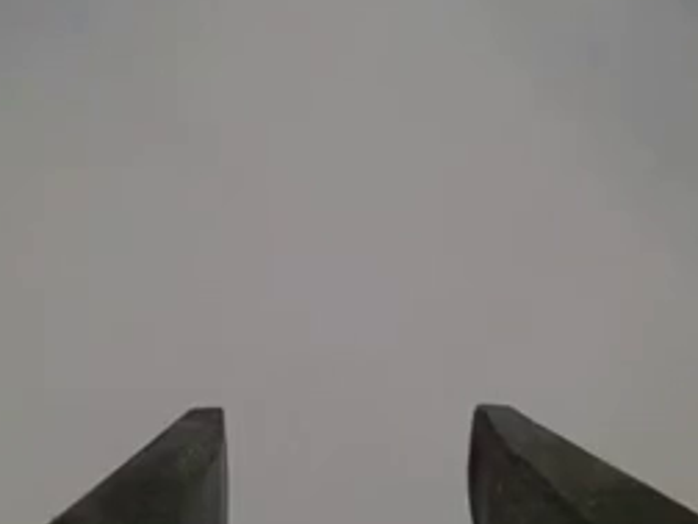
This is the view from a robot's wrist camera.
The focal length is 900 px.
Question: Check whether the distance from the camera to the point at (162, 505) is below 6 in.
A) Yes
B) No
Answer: A

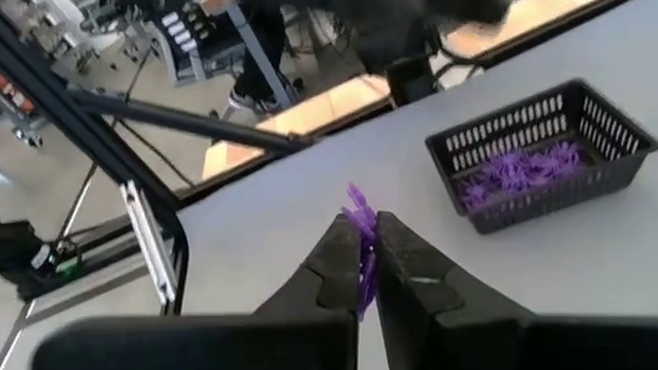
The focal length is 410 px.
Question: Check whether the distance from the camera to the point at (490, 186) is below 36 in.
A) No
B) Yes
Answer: B

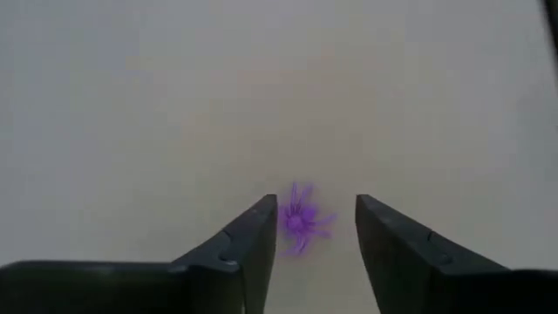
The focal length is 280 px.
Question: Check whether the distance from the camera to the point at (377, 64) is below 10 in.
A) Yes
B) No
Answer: A

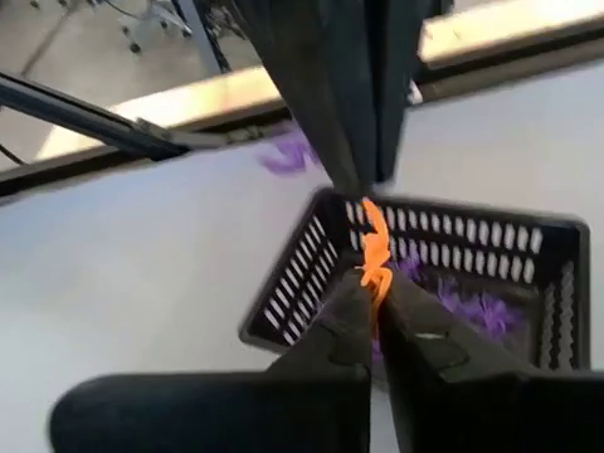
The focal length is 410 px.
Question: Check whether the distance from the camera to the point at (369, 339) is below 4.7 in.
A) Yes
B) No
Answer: A

